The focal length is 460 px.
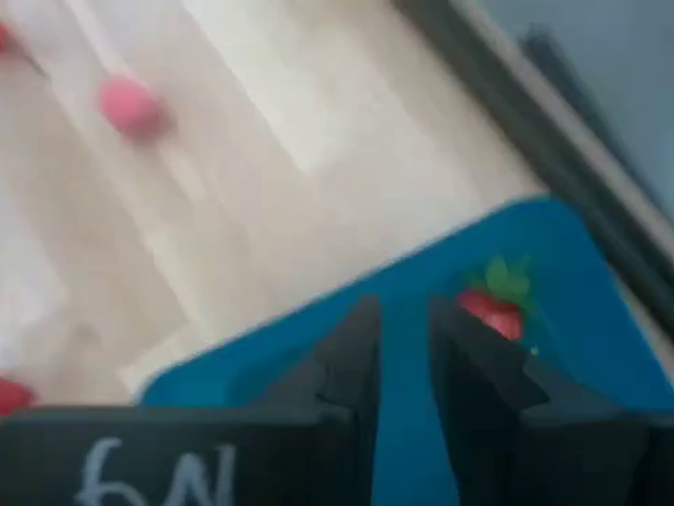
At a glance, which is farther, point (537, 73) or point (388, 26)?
point (388, 26)

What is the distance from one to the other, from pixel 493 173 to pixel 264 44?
0.155 meters

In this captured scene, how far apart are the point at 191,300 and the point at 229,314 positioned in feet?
0.074

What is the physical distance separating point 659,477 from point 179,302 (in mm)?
241

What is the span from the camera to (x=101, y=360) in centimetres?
24.7

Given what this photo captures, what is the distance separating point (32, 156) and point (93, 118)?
0.135 ft

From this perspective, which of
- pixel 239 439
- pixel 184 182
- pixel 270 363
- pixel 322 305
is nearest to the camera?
pixel 239 439

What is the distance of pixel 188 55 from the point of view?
0.275 m

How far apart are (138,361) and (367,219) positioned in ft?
0.471

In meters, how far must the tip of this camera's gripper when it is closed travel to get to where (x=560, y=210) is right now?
0.102

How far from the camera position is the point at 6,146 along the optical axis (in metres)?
0.274

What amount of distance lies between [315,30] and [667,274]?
0.231 meters

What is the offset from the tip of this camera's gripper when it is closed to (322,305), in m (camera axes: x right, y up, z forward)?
(-0.021, -0.003, 0.071)

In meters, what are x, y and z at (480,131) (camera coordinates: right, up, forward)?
(0.081, 0.068, 0.252)

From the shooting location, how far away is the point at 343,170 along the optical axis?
0.254 m

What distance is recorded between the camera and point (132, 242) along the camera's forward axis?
257 mm

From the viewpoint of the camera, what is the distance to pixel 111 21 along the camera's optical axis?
0.284 m

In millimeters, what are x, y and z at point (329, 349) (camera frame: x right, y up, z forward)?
(-1, -16, 76)

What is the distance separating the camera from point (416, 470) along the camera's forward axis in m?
0.223

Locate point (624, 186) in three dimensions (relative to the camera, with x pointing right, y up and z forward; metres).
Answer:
(0.145, 0.034, 0.222)

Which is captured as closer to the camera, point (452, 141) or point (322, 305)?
point (322, 305)

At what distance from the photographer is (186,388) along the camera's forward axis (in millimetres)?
189

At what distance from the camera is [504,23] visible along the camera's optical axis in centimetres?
26.0

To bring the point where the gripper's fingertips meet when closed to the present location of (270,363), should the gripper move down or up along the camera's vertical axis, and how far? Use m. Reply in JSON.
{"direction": "down", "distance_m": 0.039}

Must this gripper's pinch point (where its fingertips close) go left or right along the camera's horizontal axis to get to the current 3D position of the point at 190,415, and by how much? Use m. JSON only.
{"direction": "left", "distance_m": 0.027}

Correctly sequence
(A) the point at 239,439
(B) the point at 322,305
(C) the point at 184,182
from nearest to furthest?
(A) the point at 239,439, (B) the point at 322,305, (C) the point at 184,182
